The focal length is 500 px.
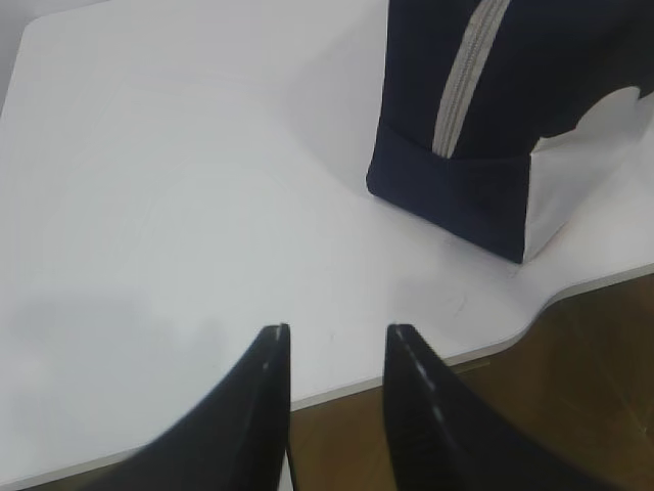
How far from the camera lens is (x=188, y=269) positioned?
40.7 centimetres

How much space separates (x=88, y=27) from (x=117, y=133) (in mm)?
227

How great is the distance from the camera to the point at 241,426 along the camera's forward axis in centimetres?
7.6

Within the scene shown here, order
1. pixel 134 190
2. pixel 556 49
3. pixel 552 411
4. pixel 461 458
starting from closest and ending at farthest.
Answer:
1. pixel 461 458
2. pixel 556 49
3. pixel 134 190
4. pixel 552 411

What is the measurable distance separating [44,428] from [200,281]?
5.58 inches

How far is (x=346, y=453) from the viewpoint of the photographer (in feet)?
3.273

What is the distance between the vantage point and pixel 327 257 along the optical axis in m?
0.396

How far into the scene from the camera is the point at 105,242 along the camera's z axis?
43.5cm

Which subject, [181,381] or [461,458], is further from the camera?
[181,381]

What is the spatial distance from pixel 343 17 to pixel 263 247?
332 millimetres

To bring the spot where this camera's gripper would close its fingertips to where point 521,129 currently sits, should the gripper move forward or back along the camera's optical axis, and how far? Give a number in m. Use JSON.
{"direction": "forward", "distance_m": 0.168}

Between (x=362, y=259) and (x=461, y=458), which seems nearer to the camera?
(x=461, y=458)

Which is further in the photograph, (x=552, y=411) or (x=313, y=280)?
(x=552, y=411)

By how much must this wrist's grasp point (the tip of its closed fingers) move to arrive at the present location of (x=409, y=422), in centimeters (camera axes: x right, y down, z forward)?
(1.2, 0.0, -2.9)

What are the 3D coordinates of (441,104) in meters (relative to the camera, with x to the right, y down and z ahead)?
(0.065, -0.071, 0.288)

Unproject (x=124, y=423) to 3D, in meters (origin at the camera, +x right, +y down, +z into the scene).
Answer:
(-0.136, 0.131, 0.340)

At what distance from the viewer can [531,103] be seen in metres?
0.272

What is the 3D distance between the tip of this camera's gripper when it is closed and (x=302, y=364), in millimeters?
236

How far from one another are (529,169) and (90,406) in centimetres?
33.0

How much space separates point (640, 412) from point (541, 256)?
83.8 cm

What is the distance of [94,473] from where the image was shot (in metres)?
0.327

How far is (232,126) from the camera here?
19.90 inches

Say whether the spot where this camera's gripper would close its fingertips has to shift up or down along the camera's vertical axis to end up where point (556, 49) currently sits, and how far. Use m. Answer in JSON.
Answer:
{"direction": "up", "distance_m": 0.121}

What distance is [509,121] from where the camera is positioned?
0.282m

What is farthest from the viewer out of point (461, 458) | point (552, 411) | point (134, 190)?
point (552, 411)

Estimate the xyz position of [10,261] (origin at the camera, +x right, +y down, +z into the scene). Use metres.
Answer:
(-0.272, 0.028, 0.435)

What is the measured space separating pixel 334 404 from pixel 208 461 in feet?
0.960
